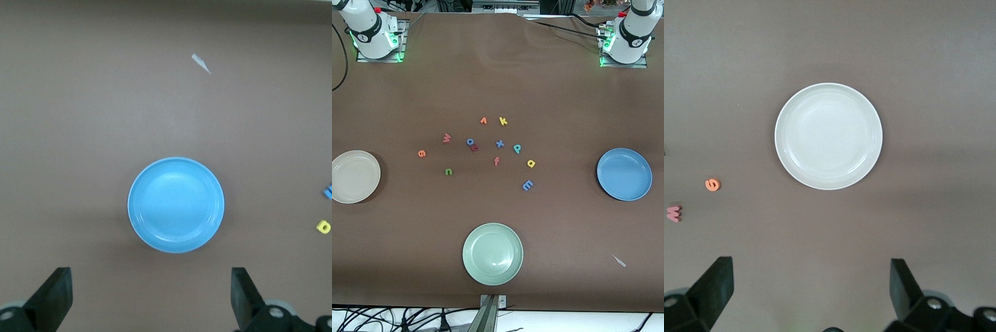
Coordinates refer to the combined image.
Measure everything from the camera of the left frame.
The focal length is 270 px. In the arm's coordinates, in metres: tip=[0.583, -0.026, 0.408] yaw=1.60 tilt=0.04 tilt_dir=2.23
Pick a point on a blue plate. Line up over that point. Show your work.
Blue plate: pixel (176, 204)
Spot straight below the gripper: (158, 188)
Offset right in the picture: about 0.038 m
Offset up in the picture: about -0.035 m
Picture right, in the arm's axes = (cos(yaw), sin(yaw)) = (cos(1.60), sin(1.60)) = (-0.029, 1.000)
Picture up, in the arm's axes = (-sin(yaw), cos(yaw)) = (-1.000, -0.029)
Move = offset right * picture right + offset up * picture up = 0.038 * (-0.029, 1.000) + (-0.035) * (-1.000, -0.029) = (0.034, 0.039) m
Target = tip + move = (0.583, -0.026) + (0.034, 0.039) = (0.617, 0.013) m
Distance to move = sqrt(0.034^2 + 0.039^2) = 0.052 m
Lined up before the move (within 0.02 m)? 0.052 >= 0.02, so no
